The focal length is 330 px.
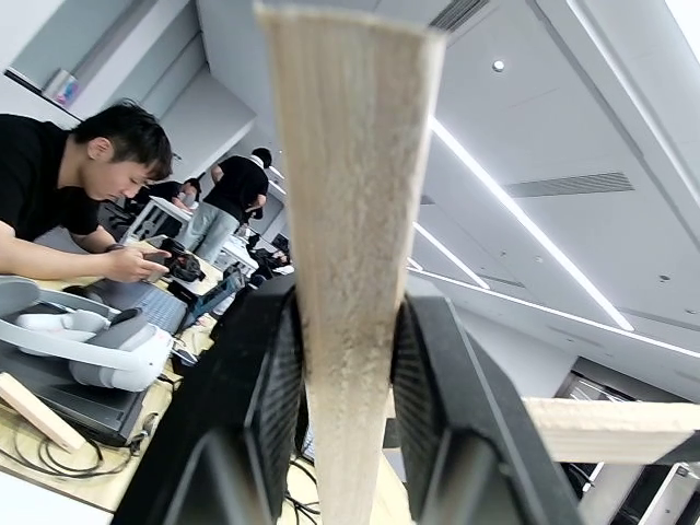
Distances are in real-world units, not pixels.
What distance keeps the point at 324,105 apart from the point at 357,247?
2.6 cm

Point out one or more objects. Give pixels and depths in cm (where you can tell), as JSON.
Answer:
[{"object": "ceiling", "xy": [569, 131]}, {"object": "wooden leg", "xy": [350, 275], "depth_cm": 6.9}]

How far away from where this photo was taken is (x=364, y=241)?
66 mm

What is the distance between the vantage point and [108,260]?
0.877 metres

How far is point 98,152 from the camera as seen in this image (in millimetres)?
815

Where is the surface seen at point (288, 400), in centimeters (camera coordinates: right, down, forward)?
(-1.3, 2.8, 7.1)

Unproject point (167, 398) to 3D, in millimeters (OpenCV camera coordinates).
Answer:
(-358, 256, 659)

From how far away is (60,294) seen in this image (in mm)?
610

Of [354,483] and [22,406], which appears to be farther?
[22,406]

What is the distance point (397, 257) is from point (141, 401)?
652mm

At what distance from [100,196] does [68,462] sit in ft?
2.317

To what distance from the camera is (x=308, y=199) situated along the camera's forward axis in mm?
62

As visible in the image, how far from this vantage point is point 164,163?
0.897 m

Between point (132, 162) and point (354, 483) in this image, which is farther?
point (132, 162)

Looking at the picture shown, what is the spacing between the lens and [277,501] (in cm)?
6.6

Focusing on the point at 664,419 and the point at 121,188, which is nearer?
the point at 664,419

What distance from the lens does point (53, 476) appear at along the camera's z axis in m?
0.381

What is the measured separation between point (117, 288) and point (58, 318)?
1.501 ft
